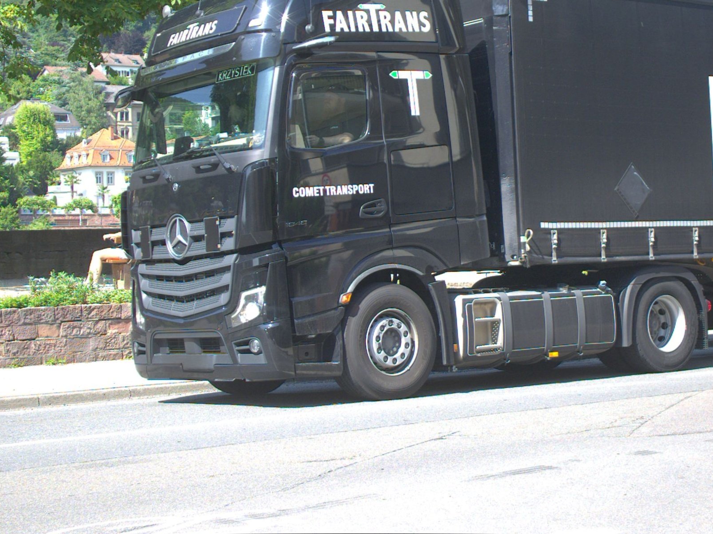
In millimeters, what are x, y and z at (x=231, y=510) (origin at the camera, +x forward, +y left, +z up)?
(8250, 672, -1308)

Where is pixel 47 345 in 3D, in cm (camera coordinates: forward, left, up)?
(1791, 363, -91)

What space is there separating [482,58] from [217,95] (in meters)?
2.64

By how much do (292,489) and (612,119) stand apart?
739 cm

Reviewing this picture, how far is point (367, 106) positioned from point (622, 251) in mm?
3124

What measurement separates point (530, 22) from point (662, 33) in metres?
1.78

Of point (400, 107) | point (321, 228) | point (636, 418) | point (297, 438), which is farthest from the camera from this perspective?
point (400, 107)

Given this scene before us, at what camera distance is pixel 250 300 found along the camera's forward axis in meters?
13.5

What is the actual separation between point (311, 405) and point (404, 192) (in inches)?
80.9

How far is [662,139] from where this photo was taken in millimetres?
15598

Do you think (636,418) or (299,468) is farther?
(636,418)

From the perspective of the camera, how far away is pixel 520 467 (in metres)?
9.70

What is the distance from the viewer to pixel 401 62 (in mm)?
13563

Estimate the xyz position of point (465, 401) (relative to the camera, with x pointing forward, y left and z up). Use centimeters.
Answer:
(1328, -94, -116)

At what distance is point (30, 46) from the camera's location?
21732 millimetres

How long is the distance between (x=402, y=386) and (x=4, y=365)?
604 cm

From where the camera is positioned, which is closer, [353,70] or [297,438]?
[297,438]

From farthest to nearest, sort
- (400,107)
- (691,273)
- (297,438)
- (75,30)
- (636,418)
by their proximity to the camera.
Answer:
(75,30), (691,273), (400,107), (636,418), (297,438)

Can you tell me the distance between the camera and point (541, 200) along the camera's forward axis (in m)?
14.7

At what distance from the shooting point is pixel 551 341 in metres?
14.7

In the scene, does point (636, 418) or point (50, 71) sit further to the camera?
point (50, 71)

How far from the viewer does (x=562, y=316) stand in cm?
1471

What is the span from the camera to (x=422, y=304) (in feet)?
44.4
